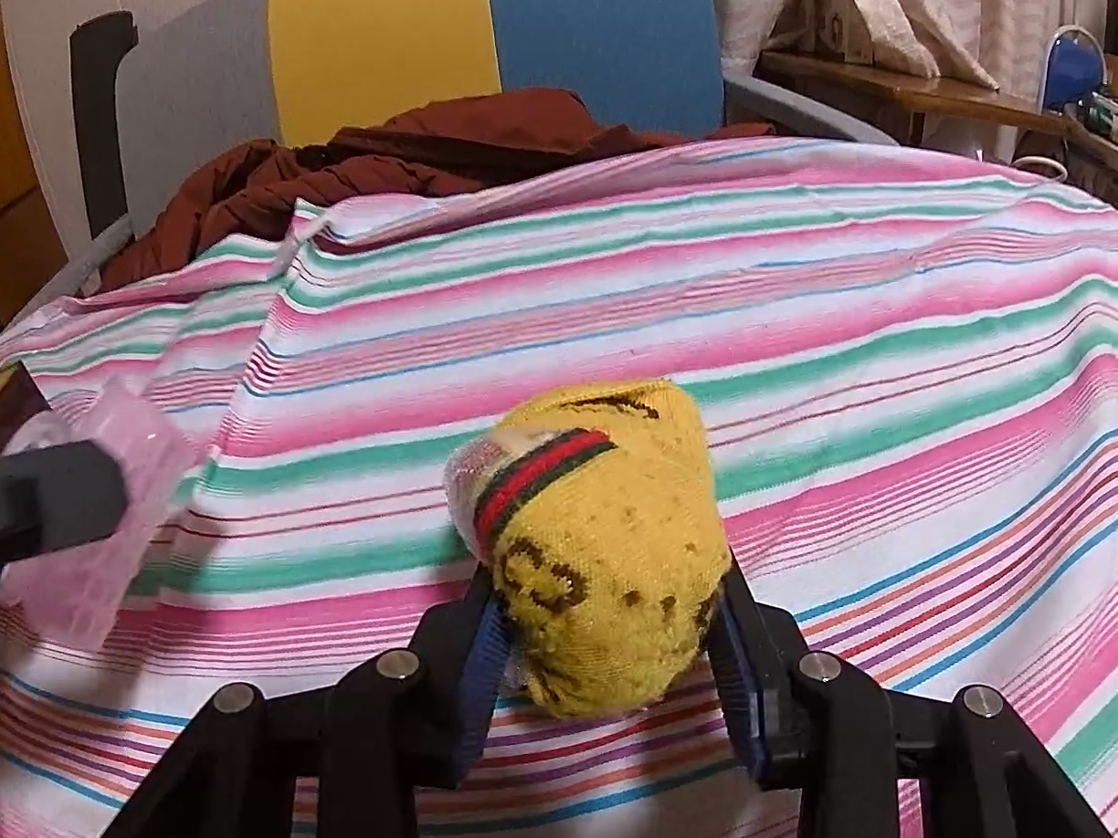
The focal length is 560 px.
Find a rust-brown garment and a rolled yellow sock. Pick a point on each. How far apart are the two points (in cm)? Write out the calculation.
Rust-brown garment: at (391, 165), depth ≈ 45.9 cm
Rolled yellow sock: at (610, 549), depth ≈ 8.6 cm
Offset in the image plane ≈ 31.7 cm
Depth offset = 45.9 − 8.6 = 37.3 cm
Distance = √(offset in the image plane² + depth offset²) = √(31.7² + 37.3²) = 49.0 cm
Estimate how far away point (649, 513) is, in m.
0.093
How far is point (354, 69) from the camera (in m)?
0.711
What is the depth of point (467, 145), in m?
0.446
